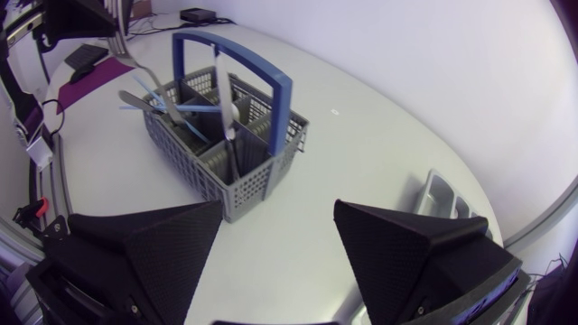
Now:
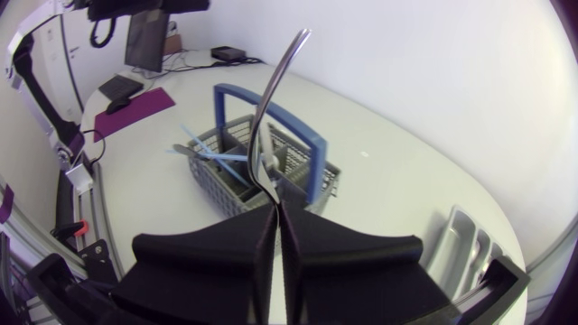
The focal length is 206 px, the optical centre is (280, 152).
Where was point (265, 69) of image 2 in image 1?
[234, 29]
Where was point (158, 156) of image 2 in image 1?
[118, 119]
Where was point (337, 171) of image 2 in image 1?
[304, 123]
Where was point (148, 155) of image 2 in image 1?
[108, 119]
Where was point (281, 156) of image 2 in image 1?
[242, 108]
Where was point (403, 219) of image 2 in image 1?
[377, 182]
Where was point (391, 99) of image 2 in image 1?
[365, 61]
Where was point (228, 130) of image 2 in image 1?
[188, 83]
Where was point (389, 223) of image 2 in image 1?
[362, 185]
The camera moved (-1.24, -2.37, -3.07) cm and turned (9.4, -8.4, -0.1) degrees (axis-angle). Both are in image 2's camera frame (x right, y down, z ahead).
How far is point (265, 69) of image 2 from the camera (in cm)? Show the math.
Same point in image 1: (234, 29)
Lens distortion: too large to triangulate
Depth: about 98.9 cm
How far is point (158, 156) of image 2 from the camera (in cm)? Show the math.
Same point in image 1: (118, 119)
Lens distortion: too large to triangulate
Depth: about 46.8 cm
